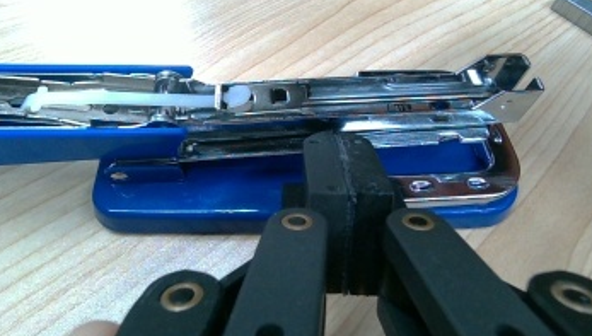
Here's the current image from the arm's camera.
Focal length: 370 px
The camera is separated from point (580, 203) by one hundred twenty-eight millimetres.
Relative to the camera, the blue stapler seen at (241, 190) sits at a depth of one hundred ten millimetres.
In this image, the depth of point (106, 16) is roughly one hundred sixty-five millimetres.
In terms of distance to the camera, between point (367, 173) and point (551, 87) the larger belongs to point (551, 87).
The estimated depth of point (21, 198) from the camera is one hundred fourteen millimetres.
